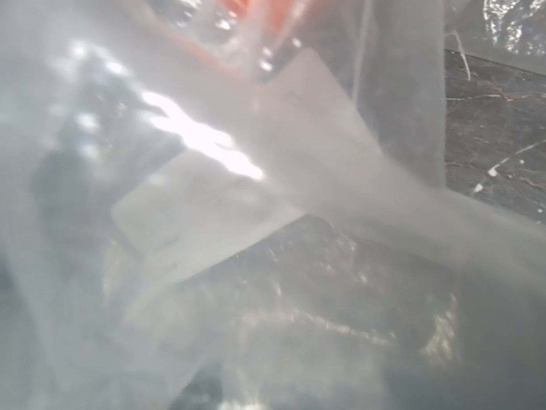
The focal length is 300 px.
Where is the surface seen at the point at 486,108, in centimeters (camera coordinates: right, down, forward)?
(12.6, -5.3, 16.3)

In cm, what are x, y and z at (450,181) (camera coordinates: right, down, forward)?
(9.1, -1.1, 14.4)

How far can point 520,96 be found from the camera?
0.159 metres

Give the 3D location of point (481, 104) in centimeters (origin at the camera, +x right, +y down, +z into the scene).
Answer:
(12.5, -5.6, 16.6)

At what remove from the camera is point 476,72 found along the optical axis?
0.183m

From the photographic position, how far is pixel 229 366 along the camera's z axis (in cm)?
13.3

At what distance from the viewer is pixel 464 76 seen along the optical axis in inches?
7.26

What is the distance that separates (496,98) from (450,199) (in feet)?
0.257

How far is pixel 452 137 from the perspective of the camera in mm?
160

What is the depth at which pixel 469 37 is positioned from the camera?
0.199m

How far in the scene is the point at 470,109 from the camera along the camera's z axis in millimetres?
167

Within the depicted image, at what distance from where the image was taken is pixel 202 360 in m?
0.141

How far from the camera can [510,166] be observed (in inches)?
5.38

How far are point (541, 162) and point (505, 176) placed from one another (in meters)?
0.018
